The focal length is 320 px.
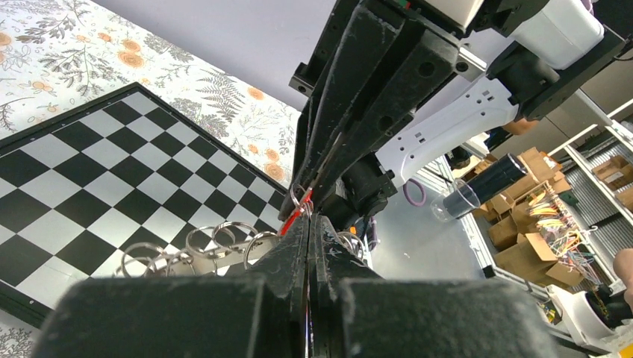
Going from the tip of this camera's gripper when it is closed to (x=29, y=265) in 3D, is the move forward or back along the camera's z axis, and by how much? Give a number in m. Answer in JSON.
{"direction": "forward", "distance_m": 0.125}

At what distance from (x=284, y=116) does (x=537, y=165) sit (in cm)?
361.8

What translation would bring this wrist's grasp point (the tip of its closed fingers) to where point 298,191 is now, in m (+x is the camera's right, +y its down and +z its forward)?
(-0.009, -0.014, 0.031)

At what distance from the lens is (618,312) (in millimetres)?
779

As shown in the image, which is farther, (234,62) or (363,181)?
(234,62)

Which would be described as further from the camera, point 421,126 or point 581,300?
point 581,300

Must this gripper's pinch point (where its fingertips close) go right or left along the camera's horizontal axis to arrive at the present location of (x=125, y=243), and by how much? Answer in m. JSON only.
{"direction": "left", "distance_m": 0.197}

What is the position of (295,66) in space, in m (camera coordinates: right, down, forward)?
(-0.050, -0.253, 0.701)

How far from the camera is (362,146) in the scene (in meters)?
0.173

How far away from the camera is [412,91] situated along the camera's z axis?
15.4cm

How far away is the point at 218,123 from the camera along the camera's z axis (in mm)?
560

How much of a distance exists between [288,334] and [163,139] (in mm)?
451

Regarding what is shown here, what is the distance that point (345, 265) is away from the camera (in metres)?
0.086

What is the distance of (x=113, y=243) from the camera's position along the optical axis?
0.324 m

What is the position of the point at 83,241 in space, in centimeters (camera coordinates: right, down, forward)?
(-22.9, 5.7, 30.9)

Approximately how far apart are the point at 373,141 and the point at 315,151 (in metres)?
0.032

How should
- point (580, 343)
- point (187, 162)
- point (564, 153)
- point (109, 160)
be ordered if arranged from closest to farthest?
point (109, 160), point (187, 162), point (580, 343), point (564, 153)

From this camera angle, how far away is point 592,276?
2714 mm

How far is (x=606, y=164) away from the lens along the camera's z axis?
3.344 m

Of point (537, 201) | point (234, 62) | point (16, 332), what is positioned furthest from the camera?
point (537, 201)

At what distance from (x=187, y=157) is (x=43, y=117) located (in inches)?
6.67

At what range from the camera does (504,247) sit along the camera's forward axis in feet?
10.090

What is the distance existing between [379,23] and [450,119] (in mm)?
352

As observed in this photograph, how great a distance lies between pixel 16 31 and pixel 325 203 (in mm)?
498

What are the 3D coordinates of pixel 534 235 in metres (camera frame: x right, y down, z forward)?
(1.831, 0.447, 2.685)

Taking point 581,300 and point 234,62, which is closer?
point 234,62

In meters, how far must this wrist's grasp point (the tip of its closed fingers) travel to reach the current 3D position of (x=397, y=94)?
0.074
